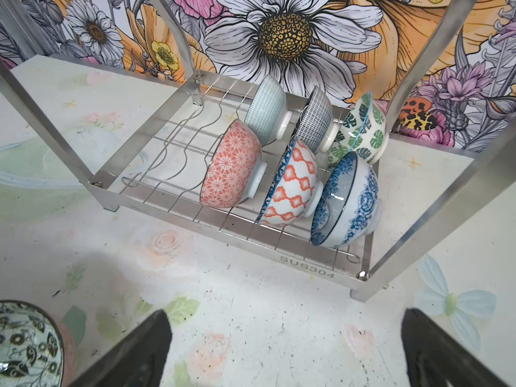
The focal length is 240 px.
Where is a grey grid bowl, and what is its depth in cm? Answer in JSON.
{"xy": [315, 116], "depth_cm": 33.0}
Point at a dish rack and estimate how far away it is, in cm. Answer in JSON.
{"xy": [306, 266], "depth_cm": 27.7}
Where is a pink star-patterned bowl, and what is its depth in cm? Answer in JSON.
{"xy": [230, 162], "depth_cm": 26.7}
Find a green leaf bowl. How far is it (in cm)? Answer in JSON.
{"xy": [364, 127], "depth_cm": 31.1}
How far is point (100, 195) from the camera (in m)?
0.328
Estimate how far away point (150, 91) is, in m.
0.530
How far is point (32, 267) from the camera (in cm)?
30.9
